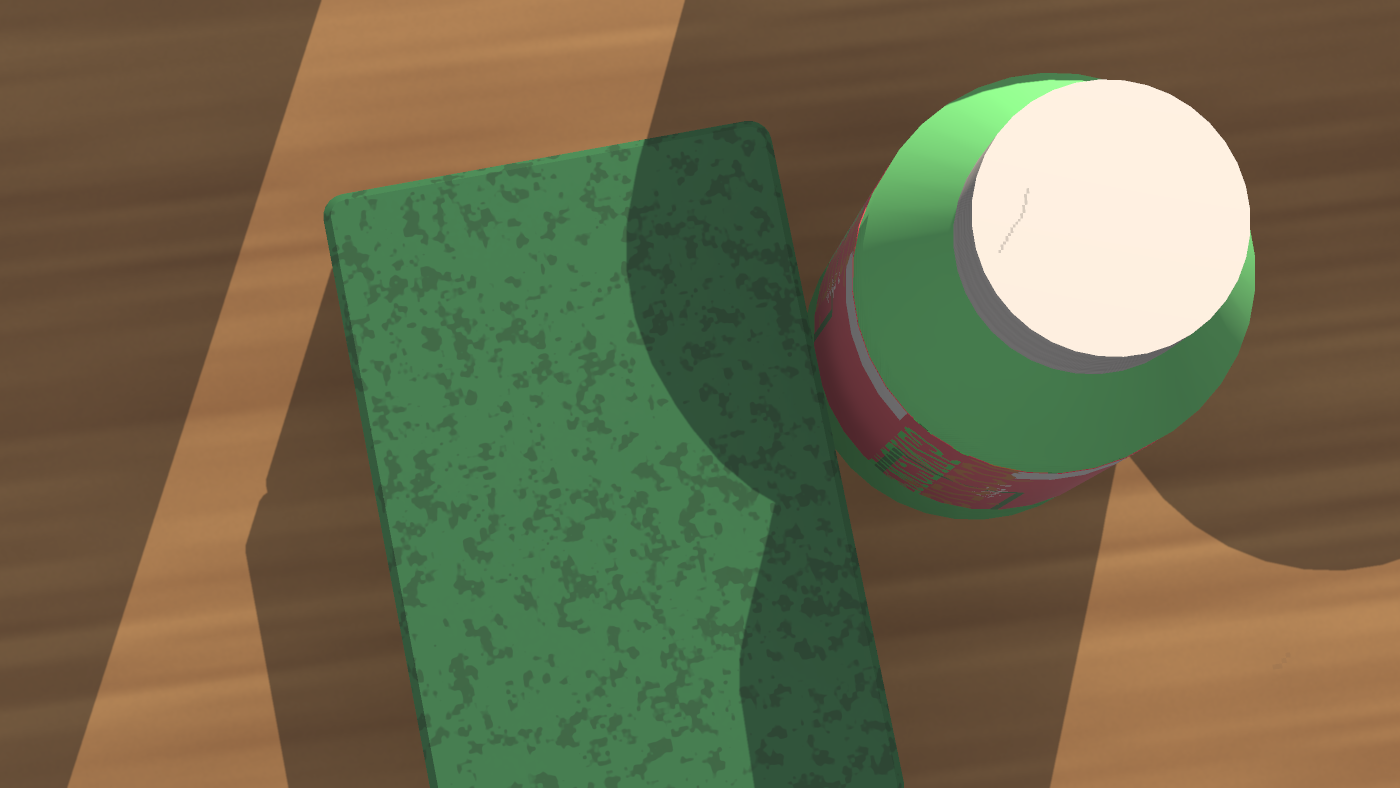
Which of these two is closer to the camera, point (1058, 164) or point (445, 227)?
point (1058, 164)

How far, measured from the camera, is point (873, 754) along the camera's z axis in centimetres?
38.7

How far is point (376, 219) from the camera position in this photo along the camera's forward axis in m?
0.39

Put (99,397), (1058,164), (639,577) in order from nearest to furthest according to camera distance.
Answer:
(1058,164), (639,577), (99,397)

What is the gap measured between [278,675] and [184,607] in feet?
0.05

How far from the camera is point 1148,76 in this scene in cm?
43.4

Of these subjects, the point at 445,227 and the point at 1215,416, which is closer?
the point at 445,227

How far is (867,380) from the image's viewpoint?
1.233 feet

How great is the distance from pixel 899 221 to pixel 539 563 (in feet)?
0.22

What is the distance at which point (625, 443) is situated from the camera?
1.279 ft

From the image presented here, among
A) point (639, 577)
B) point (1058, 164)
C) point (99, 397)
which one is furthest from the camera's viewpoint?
point (99, 397)

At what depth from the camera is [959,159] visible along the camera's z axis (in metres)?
0.35

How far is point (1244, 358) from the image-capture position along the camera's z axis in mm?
430

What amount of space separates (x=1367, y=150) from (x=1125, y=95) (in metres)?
0.11

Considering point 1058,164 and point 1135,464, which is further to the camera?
point 1135,464

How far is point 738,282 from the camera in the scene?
394 mm

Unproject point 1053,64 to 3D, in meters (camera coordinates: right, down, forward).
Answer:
(0.049, -0.046, 0.434)

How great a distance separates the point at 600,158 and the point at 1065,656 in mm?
94

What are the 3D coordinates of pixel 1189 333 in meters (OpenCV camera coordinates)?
(0.052, -0.006, 0.330)

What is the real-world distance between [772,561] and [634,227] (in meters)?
0.05

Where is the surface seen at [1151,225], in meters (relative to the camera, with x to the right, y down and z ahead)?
(0.048, -0.018, 0.331)

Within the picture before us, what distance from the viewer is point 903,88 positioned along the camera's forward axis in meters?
0.43

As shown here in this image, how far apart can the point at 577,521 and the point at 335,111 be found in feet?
0.24
